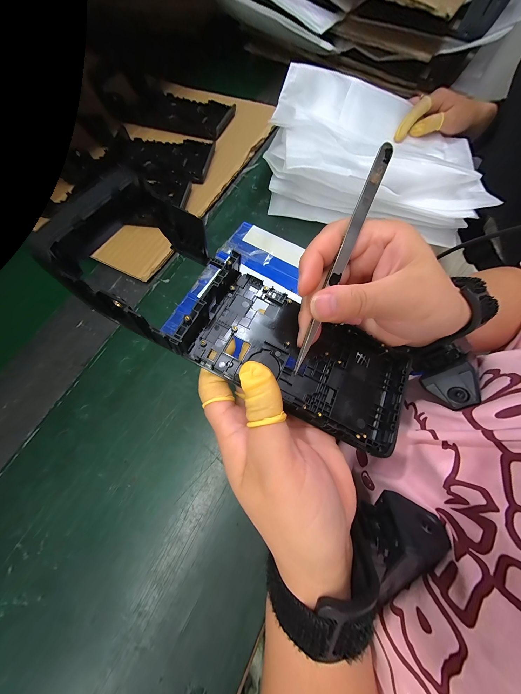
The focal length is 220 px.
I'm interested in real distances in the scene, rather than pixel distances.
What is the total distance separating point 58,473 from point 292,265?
327 millimetres

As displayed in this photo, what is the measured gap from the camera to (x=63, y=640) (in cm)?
17.1

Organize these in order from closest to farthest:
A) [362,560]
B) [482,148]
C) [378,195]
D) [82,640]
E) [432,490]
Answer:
[362,560] < [432,490] < [82,640] < [378,195] < [482,148]

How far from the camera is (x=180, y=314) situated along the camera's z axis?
25.2 centimetres

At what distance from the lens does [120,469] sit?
210mm

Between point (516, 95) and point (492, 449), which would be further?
point (516, 95)

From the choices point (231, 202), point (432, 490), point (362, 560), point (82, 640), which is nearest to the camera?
point (362, 560)

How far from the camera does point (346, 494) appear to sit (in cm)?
12.1

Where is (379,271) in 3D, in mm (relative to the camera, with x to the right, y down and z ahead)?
(71, -45, 131)

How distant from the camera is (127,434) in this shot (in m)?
0.218

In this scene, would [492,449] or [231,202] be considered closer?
[492,449]

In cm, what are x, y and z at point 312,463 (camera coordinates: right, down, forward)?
(2.4, 5.4, 10.2)

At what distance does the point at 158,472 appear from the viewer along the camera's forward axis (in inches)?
8.23

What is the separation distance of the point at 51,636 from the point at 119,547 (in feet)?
0.227

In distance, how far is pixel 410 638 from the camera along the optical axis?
11.7 cm

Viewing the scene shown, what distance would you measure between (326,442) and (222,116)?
0.500m

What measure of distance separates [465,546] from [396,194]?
33.9cm

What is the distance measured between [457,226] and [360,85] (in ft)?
0.859

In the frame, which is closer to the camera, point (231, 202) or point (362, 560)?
point (362, 560)

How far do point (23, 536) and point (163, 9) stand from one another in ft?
2.947

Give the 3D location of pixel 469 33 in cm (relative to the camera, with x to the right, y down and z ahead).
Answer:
(34.0, -51.0, 35.9)

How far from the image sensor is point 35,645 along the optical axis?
171mm

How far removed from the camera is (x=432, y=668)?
105 millimetres
